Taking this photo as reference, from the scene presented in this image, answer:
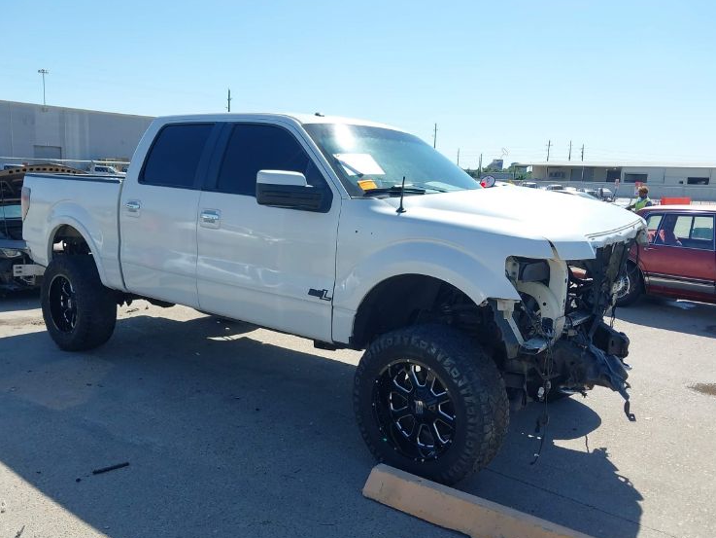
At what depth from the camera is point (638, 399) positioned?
224 inches

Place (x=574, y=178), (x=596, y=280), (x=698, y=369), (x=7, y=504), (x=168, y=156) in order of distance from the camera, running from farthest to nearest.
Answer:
(x=574, y=178) > (x=698, y=369) > (x=168, y=156) > (x=596, y=280) > (x=7, y=504)

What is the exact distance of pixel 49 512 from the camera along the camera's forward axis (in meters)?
3.49

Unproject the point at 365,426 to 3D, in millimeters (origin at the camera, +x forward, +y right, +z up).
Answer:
(4056, 48, -991)

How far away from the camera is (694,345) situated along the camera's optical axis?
7.81m

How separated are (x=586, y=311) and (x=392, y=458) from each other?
162 cm

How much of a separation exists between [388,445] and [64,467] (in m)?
2.03

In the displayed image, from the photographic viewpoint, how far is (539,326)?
3697 mm

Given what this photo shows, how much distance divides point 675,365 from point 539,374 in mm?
3766

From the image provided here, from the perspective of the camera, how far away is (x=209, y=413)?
16.3 feet

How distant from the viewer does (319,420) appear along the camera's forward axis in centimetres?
494

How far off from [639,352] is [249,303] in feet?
15.8

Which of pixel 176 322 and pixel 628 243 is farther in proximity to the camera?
pixel 176 322

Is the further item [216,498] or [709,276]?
[709,276]

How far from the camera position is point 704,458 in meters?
4.51

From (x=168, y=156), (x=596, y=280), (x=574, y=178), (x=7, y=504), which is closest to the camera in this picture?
(x=7, y=504)

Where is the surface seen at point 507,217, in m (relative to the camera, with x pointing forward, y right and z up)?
(3.83, 0.88, 0.30)

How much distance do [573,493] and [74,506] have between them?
2921 mm

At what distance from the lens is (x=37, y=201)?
6.58 m

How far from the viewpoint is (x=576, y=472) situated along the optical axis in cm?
424

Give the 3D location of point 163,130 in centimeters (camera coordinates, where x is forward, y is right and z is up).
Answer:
(574, -172, 122)

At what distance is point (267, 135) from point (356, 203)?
111 centimetres

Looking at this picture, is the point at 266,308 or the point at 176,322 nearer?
the point at 266,308
